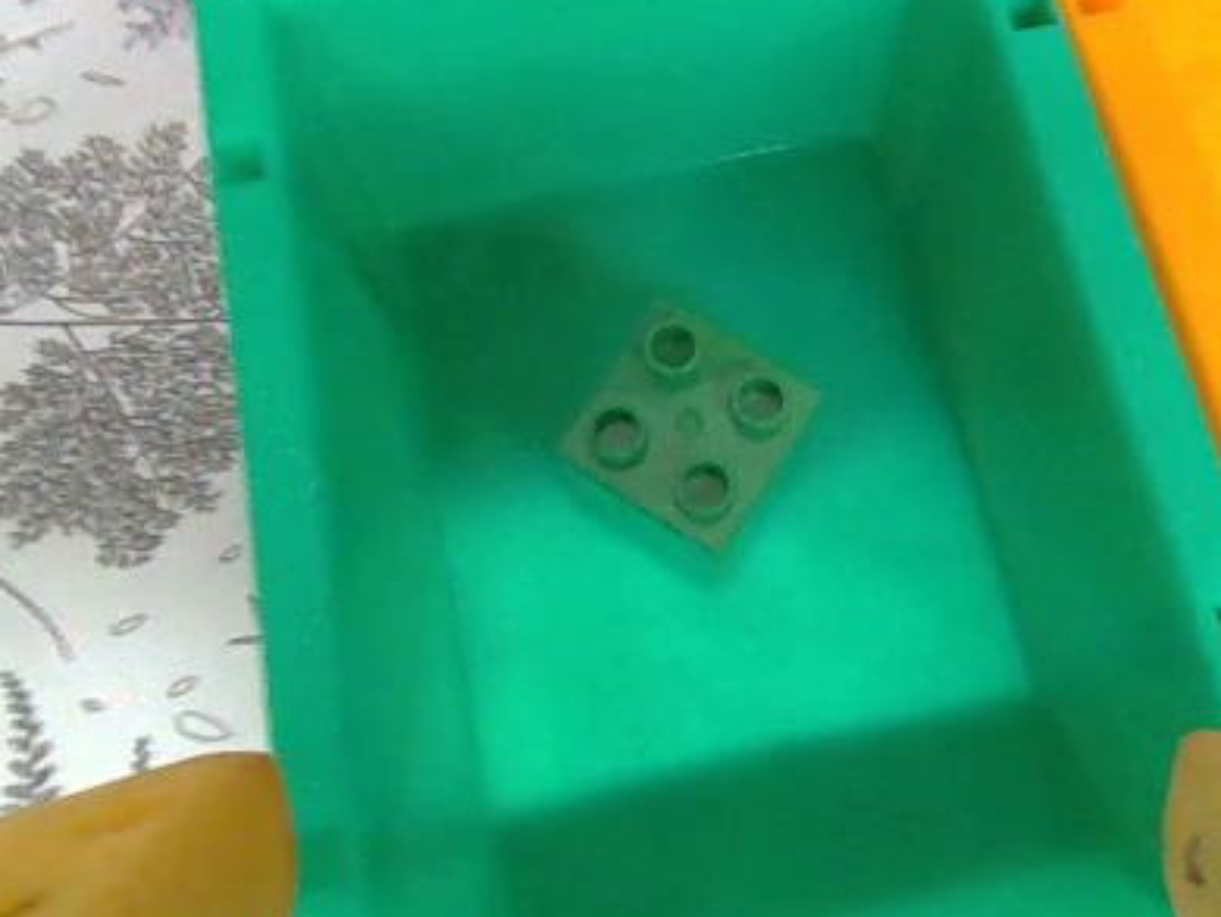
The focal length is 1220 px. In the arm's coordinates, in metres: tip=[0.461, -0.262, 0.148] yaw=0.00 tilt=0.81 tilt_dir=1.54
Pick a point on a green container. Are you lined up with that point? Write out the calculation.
Green container: pixel (781, 818)
Where the gripper would land if it went straight down: (698, 813)
Gap right in the picture ≈ 0.014 m
Gap up in the picture ≈ -0.001 m
Picture right, in the arm's axes = (cos(yaw), sin(yaw)) = (cos(0.00), sin(0.00)) = (1.000, 0.000)
Picture up, in the arm's axes = (-sin(yaw), cos(yaw)) = (0.000, 1.000)
Move = gap right × picture right + gap up × picture up = 0.014 × (1.000, 0.000) + (-0.001) × (0.000, 1.000) = (0.014, -0.001) m
New position = tip + move = (0.461, -0.262) + (0.014, -0.001) = (0.475, -0.263) m
Distance to move = √(0.014² + (-0.001)²) = 0.014 m
Lined up (within 0.02 m)? 0.014 < 0.02, so yes
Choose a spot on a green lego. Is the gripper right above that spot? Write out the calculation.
Green lego: pixel (690, 427)
Where the gripper would land if it went straight down: (698, 813)
Gap right in the picture ≈ -0.002 m
Gap up in the picture ≈ 0.056 m
Picture right, in the arm's axes = (cos(yaw), sin(yaw)) = (cos(0.00), sin(0.00)) = (1.000, 0.000)
Picture up, in the arm's axes = (-sin(yaw), cos(yaw)) = (0.000, 1.000)
Move = gap right × picture right + gap up × picture up = -0.002 × (1.000, 0.000) + 0.056 × (0.000, 1.000) = (-0.002, 0.056) m
New position = tip + move = (0.461, -0.262) + (-0.002, 0.056) = (0.459, -0.206) m
Distance to move = √((-0.002)² + 0.056²) = 0.056 m
Lined up (within 0.02 m)? 0.056 ≥ 0.02, so no
